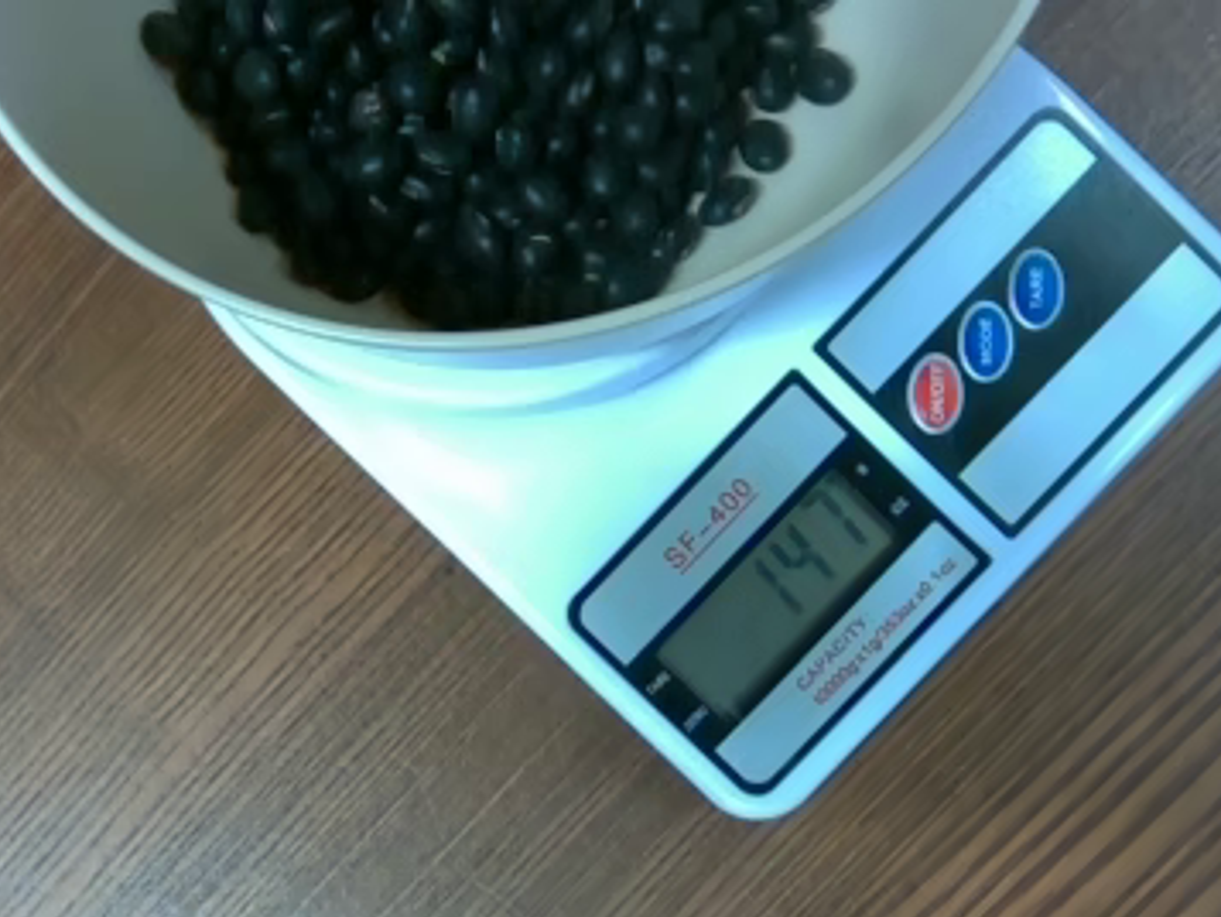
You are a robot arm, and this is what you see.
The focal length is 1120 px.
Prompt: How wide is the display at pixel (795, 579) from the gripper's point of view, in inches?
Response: 0.9

